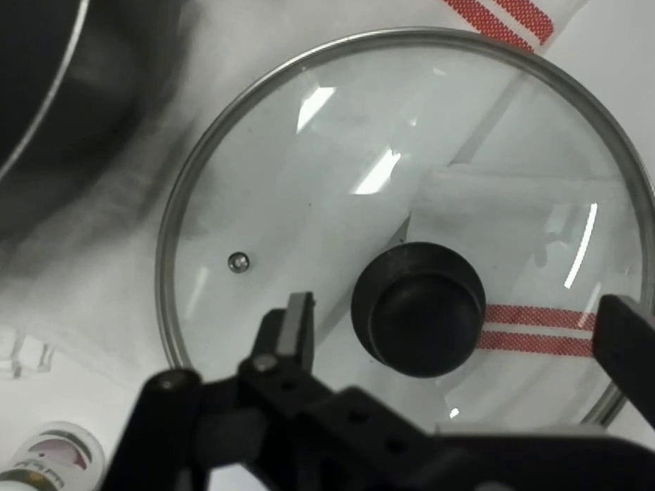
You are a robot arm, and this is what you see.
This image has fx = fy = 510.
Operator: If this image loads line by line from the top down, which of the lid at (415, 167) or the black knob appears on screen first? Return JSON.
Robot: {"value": "the lid"}
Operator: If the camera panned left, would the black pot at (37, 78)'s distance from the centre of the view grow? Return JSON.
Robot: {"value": "no"}
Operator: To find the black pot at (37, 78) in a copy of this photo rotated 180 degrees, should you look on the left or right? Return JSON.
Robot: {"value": "right"}
